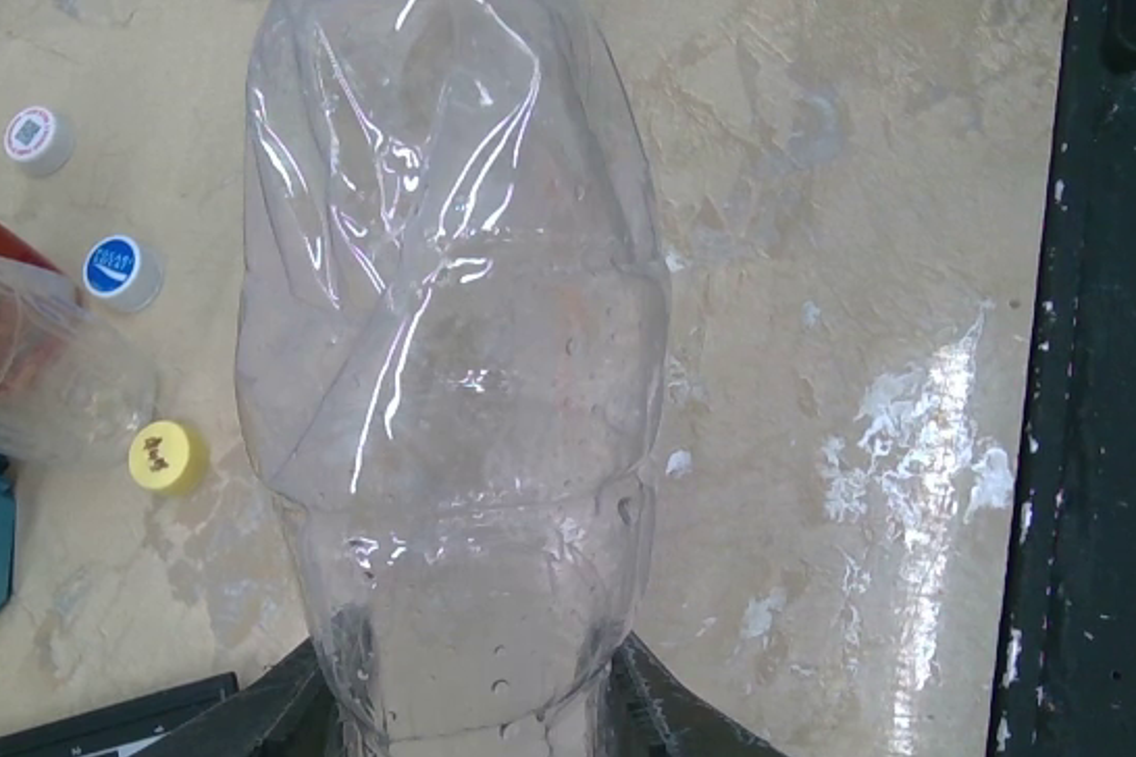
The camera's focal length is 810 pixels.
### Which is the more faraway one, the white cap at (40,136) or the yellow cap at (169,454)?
The white cap.

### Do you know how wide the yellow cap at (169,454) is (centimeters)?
3.2 centimeters.

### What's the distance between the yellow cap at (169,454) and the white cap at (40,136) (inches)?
7.2 inches.

